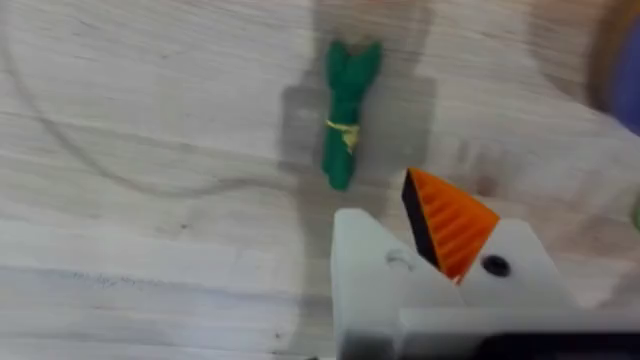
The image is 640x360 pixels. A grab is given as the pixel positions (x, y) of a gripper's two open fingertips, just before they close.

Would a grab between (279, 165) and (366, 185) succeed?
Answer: No

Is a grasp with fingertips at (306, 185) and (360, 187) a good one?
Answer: No

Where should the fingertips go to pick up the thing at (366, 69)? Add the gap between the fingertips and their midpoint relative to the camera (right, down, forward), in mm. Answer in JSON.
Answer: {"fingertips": [[311, 116], [371, 120]], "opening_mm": 43, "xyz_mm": [18, -47, 262]}

